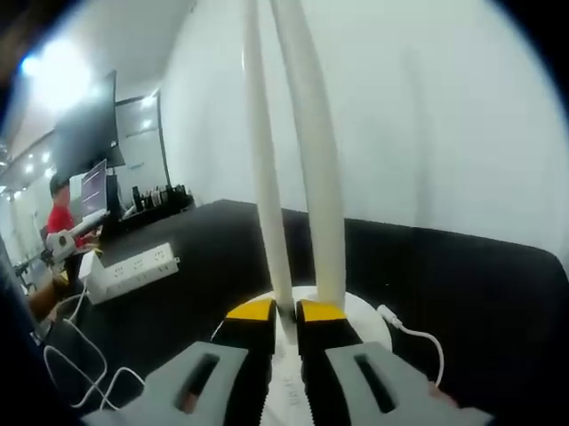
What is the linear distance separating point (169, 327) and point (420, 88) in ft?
1.629

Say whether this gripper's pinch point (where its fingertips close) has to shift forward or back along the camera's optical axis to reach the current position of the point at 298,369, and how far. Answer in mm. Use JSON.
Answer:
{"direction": "back", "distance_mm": 32}

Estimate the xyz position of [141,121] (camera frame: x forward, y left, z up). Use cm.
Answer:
(182.6, 205.3, 133.9)

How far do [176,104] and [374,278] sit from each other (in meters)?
1.764

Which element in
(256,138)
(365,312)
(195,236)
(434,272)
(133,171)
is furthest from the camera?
(133,171)

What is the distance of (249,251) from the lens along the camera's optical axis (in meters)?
0.320

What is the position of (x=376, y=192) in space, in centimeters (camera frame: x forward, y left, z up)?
(34.3, -17.9, 4.6)

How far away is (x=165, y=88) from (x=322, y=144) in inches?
95.75

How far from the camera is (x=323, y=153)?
0.256ft

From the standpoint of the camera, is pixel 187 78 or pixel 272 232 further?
pixel 187 78

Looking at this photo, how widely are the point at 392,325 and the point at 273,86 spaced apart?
0.562m

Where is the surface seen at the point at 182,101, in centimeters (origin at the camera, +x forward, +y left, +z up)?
(104.1, 76.1, 83.6)

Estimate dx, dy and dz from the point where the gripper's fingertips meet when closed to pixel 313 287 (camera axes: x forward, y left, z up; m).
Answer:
(0.057, -0.017, -0.021)

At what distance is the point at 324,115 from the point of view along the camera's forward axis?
7.4 centimetres

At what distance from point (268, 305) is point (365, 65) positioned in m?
0.406

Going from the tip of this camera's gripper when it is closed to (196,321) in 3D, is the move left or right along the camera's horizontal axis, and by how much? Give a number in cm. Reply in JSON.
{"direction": "left", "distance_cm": 11.1}

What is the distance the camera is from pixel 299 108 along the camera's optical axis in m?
0.075

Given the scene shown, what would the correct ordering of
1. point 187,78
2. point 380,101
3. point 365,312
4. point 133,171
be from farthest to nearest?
point 133,171, point 187,78, point 380,101, point 365,312

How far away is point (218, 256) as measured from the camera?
317 millimetres

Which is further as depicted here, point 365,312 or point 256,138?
point 365,312

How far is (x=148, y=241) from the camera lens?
1.473ft

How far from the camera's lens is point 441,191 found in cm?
24.1

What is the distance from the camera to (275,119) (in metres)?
0.473

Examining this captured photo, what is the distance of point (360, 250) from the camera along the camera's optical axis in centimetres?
26.6

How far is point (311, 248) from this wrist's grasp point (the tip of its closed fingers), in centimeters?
17.8

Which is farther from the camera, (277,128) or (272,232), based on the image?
(277,128)

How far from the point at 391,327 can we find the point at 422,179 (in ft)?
0.853
